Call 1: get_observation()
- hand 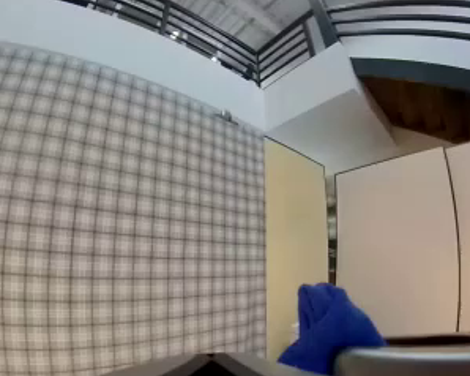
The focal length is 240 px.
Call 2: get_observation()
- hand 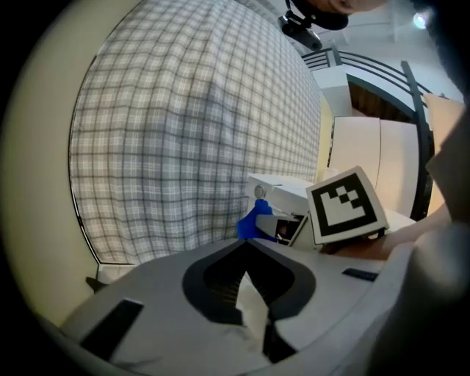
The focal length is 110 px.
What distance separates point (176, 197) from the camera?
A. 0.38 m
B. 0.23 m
A. 0.38 m
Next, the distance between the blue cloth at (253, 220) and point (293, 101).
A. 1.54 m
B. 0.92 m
B. 0.92 m
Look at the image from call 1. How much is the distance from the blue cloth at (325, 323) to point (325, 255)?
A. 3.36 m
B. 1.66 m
B. 1.66 m
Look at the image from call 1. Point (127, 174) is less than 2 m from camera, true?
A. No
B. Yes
B. Yes
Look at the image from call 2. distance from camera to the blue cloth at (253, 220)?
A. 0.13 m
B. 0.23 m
B. 0.23 m
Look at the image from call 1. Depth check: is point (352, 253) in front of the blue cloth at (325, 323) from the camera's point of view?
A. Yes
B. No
B. No
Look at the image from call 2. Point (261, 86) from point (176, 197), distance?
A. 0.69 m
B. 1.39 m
A. 0.69 m
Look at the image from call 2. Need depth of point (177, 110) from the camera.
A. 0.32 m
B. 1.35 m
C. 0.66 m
A. 0.32 m
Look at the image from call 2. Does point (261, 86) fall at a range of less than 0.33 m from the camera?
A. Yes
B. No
B. No
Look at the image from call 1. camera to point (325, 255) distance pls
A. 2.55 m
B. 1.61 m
B. 1.61 m
